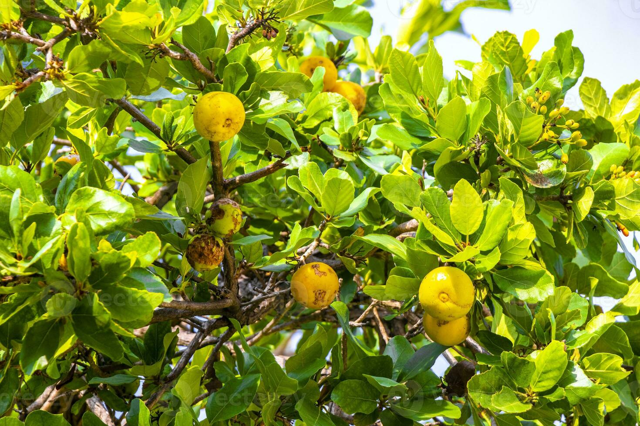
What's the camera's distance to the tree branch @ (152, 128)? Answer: 43.3 inches
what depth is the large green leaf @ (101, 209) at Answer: 35.5 inches
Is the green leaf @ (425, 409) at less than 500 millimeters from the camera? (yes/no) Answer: no
